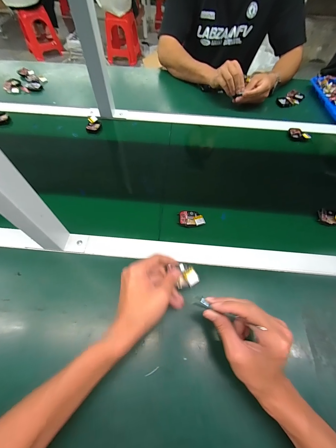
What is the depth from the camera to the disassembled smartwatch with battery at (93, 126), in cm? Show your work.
Edges: (93, 116), (93, 134)
Actual size parallel to the image plane ~ 5.2 cm
Size in pixels = 134 - 116 = 18 px
Focal length ~ 210 px
Depth = focal length * actual size / size in pixels = 210 * 5.2 / 18 = 60.7 cm
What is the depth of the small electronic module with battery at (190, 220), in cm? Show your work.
Edges: (178, 222), (205, 220)
Actual size parallel to the image plane ~ 5.8 cm
Size in pixels = sqrt((205 - 178)**2 + (222 - 220)**2) = 27 px
Depth = focal length * actual size / size in pixels = 210 * 5.8 / 27 = 45.1 cm
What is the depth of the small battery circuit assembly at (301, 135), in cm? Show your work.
Edges: (288, 135), (310, 135)
Actual size parallel to the image plane ~ 6.6 cm
Size in pixels = 310 - 288 = 22 px
Depth = focal length * actual size / size in pixels = 210 * 6.6 / 22 = 63.0 cm
